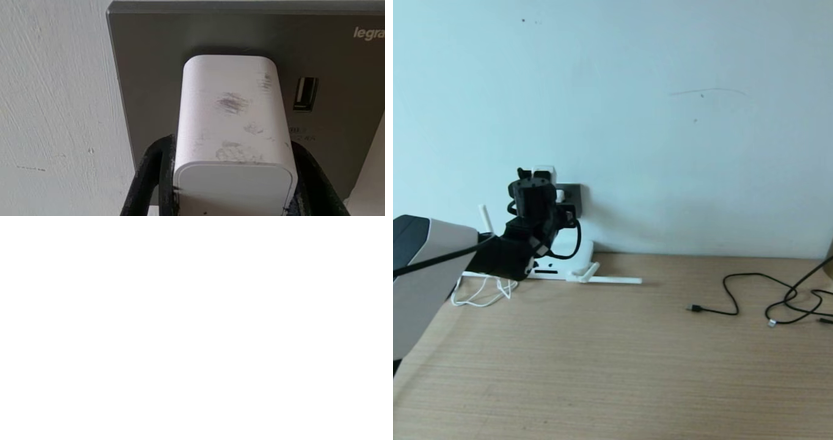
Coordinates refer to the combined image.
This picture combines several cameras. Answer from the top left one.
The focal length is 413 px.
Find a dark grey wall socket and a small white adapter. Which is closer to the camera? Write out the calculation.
Dark grey wall socket: at (354, 93), depth ≈ 13.1 cm
Small white adapter: at (232, 123), depth ≈ 10.5 cm
Depths: 10.5 < 13.1
Answer: small white adapter
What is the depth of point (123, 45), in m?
0.126
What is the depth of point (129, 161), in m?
0.178
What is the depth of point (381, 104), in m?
0.133
